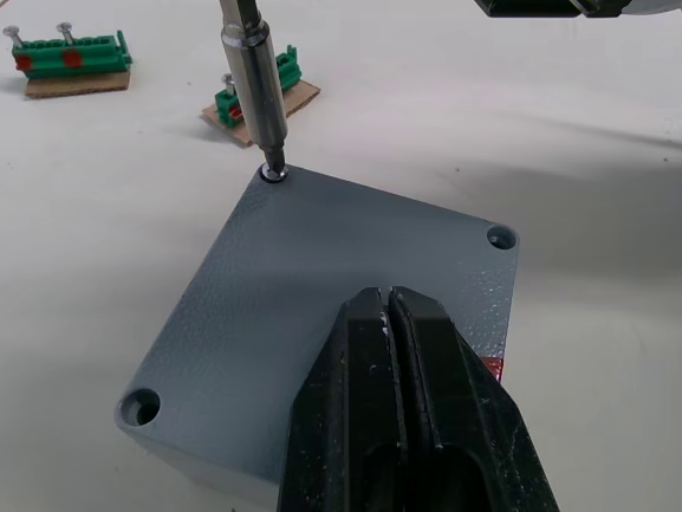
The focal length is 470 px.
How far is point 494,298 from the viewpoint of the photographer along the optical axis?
0.108 meters

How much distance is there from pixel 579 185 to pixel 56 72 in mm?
248

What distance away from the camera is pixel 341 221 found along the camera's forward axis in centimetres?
11.7

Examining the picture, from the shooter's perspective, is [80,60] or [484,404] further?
[80,60]

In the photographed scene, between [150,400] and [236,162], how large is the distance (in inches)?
5.15

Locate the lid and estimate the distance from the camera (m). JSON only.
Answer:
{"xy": [316, 300], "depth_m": 0.104}

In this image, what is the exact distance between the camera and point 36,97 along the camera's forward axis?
21.6 centimetres

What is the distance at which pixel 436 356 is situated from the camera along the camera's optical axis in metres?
0.071

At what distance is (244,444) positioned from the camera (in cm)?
8.6

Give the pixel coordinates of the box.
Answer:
(497, 363)

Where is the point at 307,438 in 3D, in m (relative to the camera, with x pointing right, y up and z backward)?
(-0.004, -0.025, -0.062)

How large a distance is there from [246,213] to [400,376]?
6.1 cm

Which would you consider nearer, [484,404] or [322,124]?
[484,404]

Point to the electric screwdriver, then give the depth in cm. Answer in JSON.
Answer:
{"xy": [253, 77], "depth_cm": 9.4}

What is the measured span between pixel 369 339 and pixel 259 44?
0.059 m

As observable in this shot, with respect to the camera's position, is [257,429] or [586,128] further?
[586,128]

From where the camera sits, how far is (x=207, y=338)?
0.319 ft

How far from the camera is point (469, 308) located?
0.106 meters

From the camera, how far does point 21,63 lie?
208 mm

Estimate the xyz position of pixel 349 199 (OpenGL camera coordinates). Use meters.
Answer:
(0.002, 0.015, -0.121)
